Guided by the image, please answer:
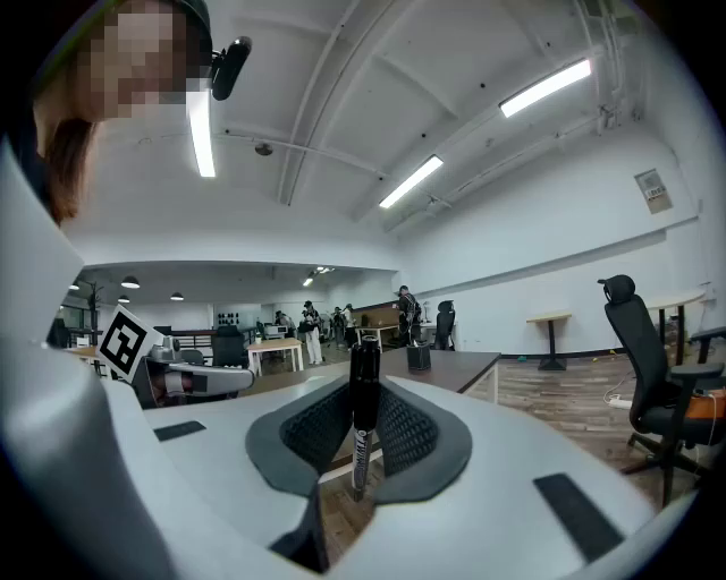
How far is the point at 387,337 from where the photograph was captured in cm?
481.9

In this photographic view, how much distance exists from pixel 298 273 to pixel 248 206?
9.745 feet

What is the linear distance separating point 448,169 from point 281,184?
9.533 feet

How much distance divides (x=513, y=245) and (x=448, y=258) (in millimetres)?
1272

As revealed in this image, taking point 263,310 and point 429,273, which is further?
point 263,310

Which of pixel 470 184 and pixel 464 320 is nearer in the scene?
pixel 470 184

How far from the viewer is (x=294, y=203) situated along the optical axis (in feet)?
10.202

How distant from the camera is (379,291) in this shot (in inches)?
218.53

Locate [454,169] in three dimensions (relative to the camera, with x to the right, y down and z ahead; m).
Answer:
(1.581, -2.092, 2.442)

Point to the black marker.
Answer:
(364, 390)

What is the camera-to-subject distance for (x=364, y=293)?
6017 millimetres

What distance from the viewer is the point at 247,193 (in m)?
2.678

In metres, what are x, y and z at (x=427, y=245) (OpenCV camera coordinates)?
(1.452, -0.999, 3.751)

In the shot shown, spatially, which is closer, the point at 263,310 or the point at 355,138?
the point at 355,138

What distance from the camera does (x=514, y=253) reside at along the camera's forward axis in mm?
2212

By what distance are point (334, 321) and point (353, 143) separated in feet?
15.782

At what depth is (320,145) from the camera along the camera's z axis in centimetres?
188.2

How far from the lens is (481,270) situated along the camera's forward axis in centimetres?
271.7
